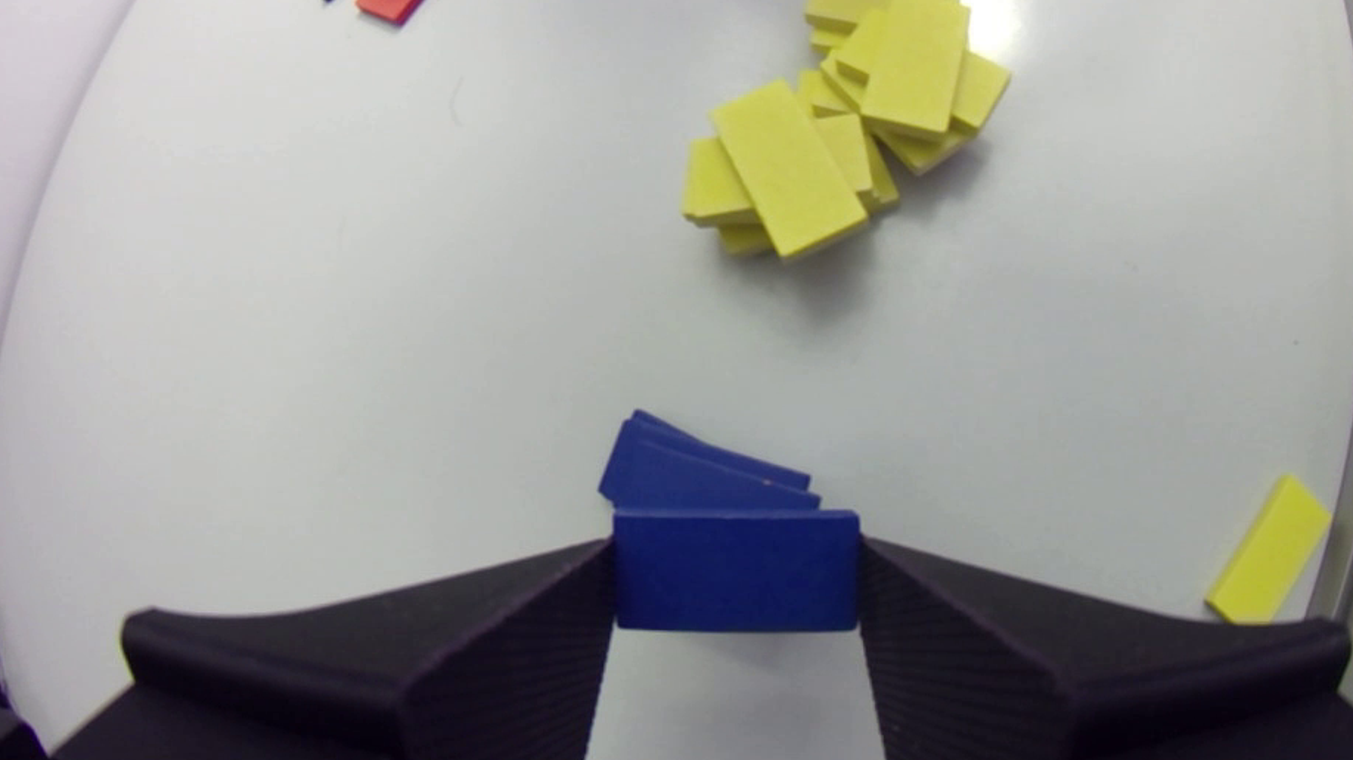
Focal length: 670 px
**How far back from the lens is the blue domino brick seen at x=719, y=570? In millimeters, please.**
approximately 138mm

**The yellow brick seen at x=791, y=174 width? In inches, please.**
approximately 0.8in

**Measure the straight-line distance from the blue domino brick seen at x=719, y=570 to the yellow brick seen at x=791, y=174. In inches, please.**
approximately 3.4in

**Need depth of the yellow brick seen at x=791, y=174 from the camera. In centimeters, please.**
approximately 14.4cm

